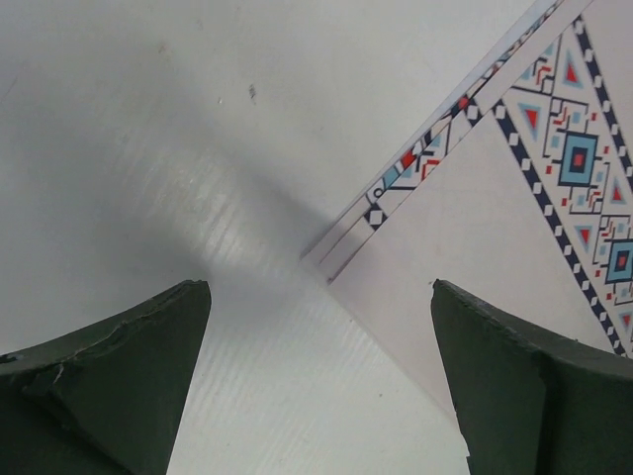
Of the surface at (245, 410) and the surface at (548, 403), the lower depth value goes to the surface at (548, 403).
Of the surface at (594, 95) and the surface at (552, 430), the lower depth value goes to the surface at (552, 430).
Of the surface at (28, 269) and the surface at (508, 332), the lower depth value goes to the surface at (508, 332).
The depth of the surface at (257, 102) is 15 cm.
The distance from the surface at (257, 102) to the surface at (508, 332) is 12 cm.
